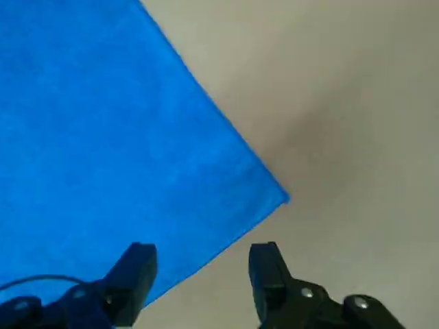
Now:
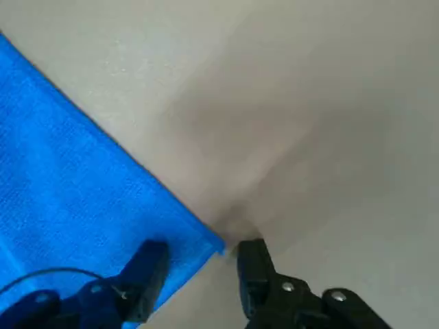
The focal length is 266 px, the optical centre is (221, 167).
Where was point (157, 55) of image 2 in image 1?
[271, 86]
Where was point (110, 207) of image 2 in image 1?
[228, 170]
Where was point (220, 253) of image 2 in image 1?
[286, 203]
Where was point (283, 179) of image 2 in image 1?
[329, 161]
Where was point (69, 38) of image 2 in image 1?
[224, 72]
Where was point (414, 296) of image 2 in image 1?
[394, 237]
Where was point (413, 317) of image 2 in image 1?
[392, 250]
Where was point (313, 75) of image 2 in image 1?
[354, 104]
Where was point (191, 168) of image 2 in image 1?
[278, 151]
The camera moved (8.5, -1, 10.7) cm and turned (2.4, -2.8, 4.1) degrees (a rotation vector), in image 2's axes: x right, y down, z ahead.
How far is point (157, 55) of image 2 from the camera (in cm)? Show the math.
Match in image 1: (271, 86)
Lens distortion: small
With the camera's turn undone = (271, 86) rotated by (-2.4, 2.8, -4.1) degrees = (278, 93)
Shift in x = 278 − 157 = 121 px
Pixels from centre = 278 − 221 = 57 px
Depth = (focal length × move right − pixels from centre × move ahead) ÷ shift = (266 × 8.5 − 57 × 10.7) ÷ 121 = (2261 − 609.9) ÷ 121 = 1651.1 ÷ 121 = 13.6 cm
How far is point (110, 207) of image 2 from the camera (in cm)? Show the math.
Match in image 1: (228, 170)
Lens distortion: small
With the camera's turn undone = (228, 170) rotated by (-2.4, 2.8, -4.1) degrees = (242, 180)
Shift in x = 242 − 110 = 132 px
Pixels from centre = 242 − 221 = 21 px
Depth = (focal length × move right − pixels from centre × move ahead) ÷ shift = (266 × 8.5 − 21 × 10.7) ÷ 132 = (2261 − 224.7) ÷ 132 = 2036.3 ÷ 132 = 15.4 cm
